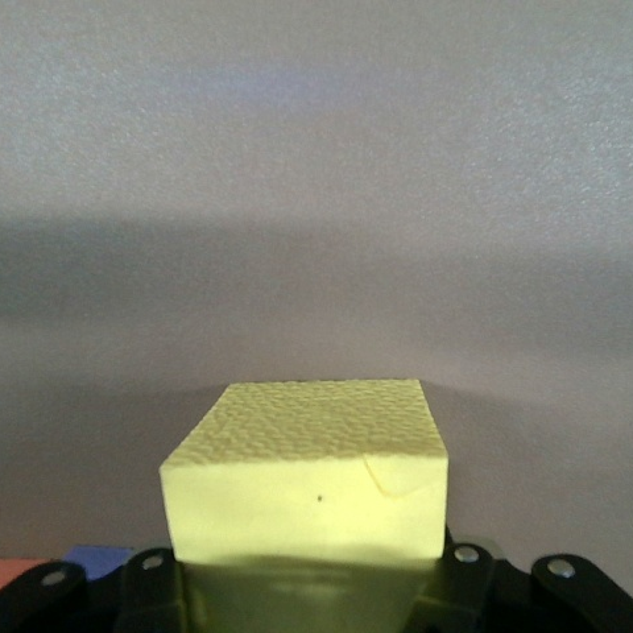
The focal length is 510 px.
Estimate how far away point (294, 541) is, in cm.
10.7
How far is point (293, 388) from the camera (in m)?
0.155
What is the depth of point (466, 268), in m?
0.155
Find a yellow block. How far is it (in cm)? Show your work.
Location: (330, 468)
Edges: (161, 472), (446, 472)
Apparent size = 446 - 161 = 285 px
True size ~ 5.8 cm
Depth = focal length * true size / apparent size = 510 * 5.8 / 285 = 10.4 cm
